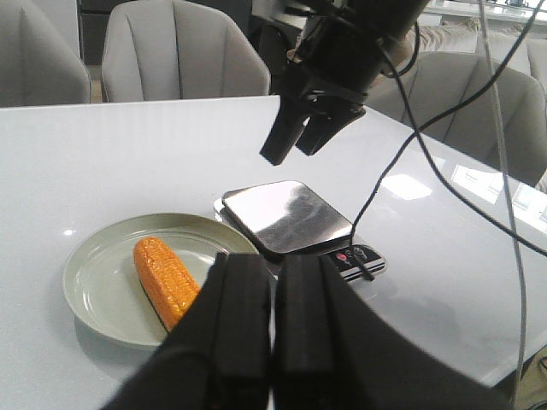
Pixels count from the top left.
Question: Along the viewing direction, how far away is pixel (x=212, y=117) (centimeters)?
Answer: ~88.9 cm

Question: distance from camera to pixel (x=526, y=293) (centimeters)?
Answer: ~53.4 cm

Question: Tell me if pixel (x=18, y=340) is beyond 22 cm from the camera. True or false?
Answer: True

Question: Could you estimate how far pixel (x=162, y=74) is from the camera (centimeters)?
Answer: ~119.5 cm

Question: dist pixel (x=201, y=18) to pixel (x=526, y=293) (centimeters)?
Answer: ~106.7 cm

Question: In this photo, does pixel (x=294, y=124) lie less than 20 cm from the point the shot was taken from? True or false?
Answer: False

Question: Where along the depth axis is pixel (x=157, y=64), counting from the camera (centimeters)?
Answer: ~117.8 cm

